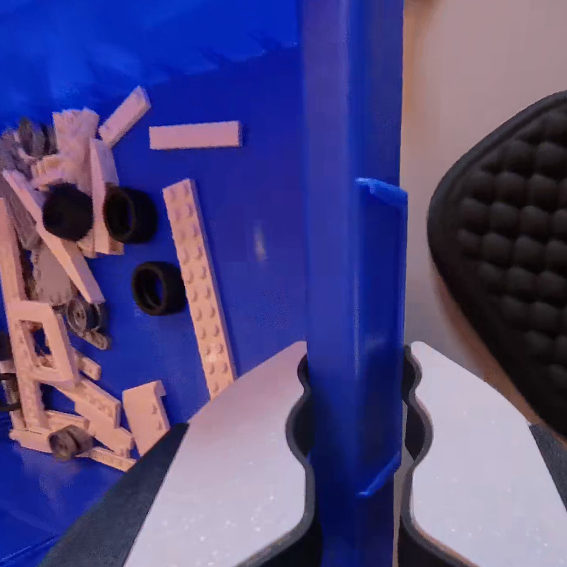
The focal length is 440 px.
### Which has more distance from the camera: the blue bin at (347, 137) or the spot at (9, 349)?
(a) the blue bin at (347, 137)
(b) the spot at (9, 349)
b

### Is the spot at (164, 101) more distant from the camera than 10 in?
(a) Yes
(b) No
b

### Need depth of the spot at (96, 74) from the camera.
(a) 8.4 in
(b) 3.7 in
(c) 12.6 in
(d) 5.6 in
a

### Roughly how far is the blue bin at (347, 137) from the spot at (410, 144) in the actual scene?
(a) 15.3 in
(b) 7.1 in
b

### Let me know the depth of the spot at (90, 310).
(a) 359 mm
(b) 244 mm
b

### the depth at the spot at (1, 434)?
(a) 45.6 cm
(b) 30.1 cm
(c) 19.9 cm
b

